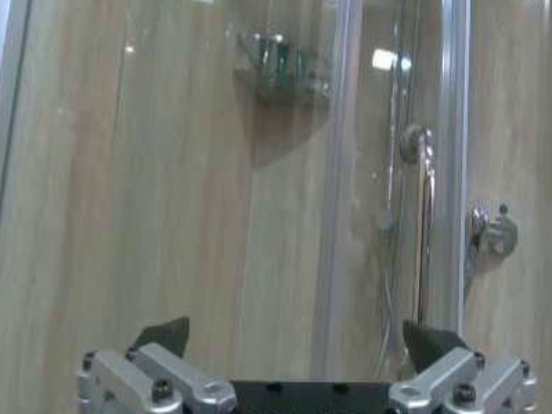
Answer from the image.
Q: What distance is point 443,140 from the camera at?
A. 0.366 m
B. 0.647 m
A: A
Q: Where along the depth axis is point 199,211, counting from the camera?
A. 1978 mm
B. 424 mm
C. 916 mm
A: C
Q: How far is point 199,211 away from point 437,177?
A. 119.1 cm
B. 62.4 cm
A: B
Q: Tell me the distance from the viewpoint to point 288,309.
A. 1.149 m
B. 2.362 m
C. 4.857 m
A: A
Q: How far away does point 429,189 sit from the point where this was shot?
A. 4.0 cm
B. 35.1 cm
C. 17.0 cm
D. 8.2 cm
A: B
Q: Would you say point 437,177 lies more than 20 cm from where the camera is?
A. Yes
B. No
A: A
